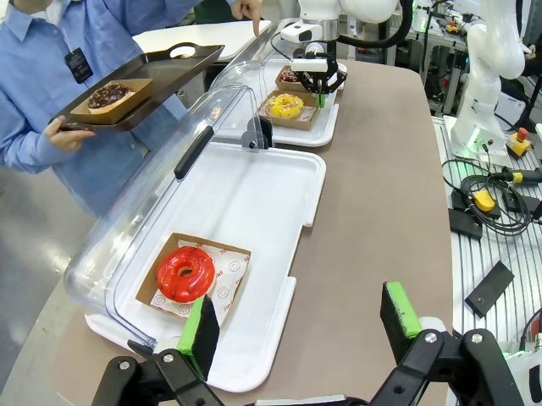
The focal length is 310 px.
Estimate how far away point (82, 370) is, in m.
0.362
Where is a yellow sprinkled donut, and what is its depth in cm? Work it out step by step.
Position in the image: (286, 106)
Endpoints: (267, 103), (302, 108)
Apparent span = sqrt((302 - 267)**2 + (108 - 103)**2) = 35 px
Actual span ~ 8.8 cm
Depth = focal length * actual span / apparent span = 310 * 8.8 / 35 = 77.9 cm
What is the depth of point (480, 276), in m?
0.576
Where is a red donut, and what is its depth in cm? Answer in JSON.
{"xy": [187, 275], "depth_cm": 43.8}
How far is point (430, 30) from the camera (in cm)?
176.2
